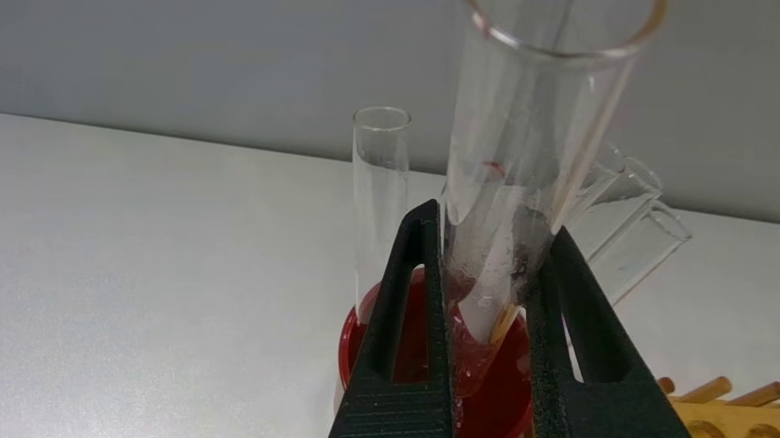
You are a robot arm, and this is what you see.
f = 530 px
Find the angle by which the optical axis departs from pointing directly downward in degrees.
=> 36°
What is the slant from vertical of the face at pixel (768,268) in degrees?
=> 90°
